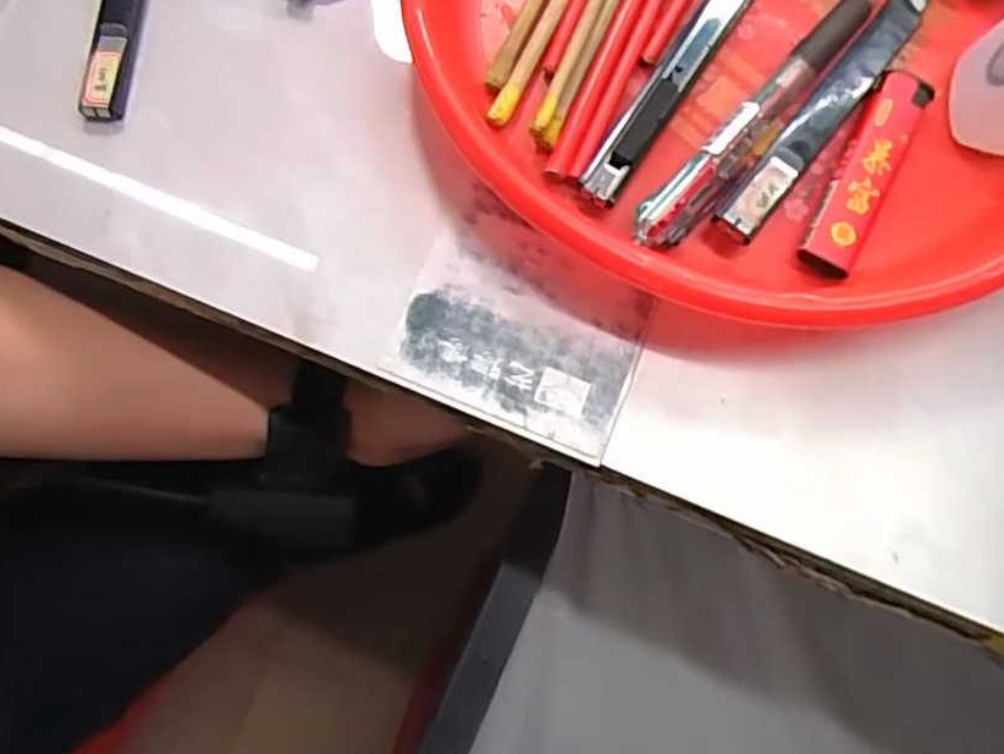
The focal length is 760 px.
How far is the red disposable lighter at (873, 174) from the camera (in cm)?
26.5
